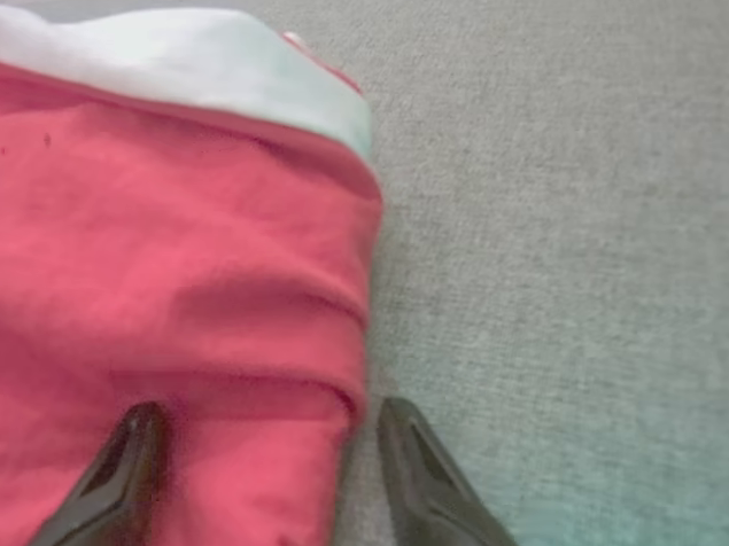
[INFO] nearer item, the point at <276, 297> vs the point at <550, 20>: The point at <276, 297>.
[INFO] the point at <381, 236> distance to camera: 129 mm.
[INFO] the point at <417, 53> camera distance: 189 mm.
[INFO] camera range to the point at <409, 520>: 79 mm.
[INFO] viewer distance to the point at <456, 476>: 84 mm.
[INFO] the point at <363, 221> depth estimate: 110 mm.
